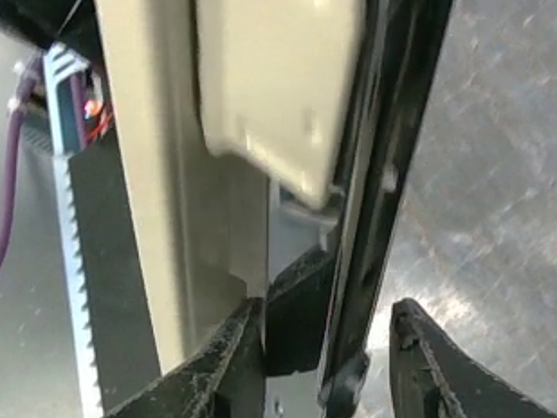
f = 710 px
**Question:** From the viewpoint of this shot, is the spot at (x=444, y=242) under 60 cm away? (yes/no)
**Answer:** yes

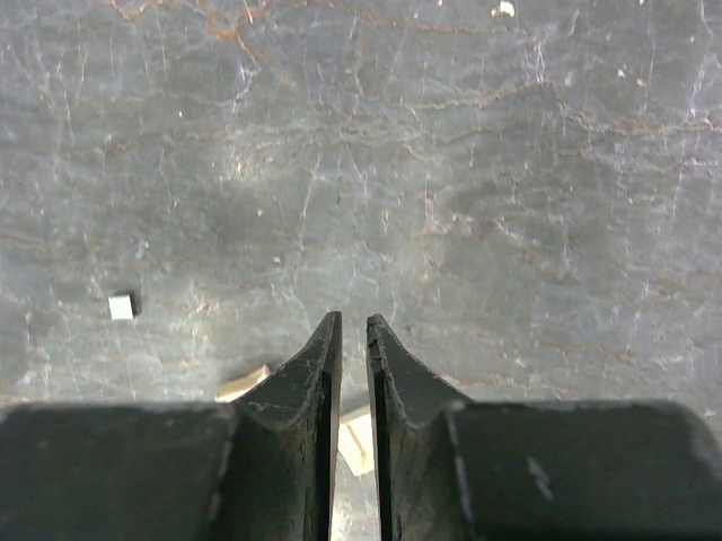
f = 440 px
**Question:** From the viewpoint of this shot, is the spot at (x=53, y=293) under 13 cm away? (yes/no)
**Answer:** no

